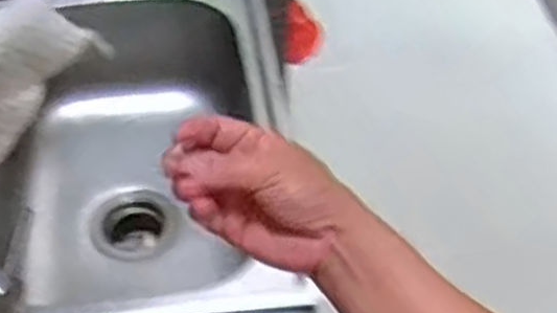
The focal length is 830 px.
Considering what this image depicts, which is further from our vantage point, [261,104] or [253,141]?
[261,104]

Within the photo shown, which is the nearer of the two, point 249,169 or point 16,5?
point 249,169

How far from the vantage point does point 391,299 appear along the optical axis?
485 mm

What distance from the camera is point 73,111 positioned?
112.6 centimetres

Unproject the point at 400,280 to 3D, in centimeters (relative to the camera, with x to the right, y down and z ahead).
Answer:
(7.1, 7.2, 48.8)

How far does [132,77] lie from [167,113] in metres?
0.067

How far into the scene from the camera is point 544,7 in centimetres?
228.7

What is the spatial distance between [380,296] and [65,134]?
0.742 meters

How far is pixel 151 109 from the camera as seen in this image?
1.123 metres

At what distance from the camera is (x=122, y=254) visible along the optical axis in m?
1.028

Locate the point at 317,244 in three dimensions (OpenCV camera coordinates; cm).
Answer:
(2.3, 5.2, 50.0)

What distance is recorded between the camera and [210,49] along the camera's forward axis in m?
1.083

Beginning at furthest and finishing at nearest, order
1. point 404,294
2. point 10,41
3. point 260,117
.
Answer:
point 260,117 → point 10,41 → point 404,294

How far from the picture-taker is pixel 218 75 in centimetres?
109.2

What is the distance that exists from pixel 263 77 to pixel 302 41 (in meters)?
0.431

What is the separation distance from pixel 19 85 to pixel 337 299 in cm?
32.0

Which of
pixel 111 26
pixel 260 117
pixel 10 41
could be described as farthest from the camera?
pixel 111 26

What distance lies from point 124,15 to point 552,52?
4.780 ft

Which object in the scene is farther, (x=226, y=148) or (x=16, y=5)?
(x=16, y=5)

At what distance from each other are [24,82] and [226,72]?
451 millimetres

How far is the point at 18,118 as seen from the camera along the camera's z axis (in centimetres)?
64.9

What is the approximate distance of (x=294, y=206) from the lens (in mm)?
490

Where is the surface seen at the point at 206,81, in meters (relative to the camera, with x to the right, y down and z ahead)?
(-0.096, -0.100, 1.100)
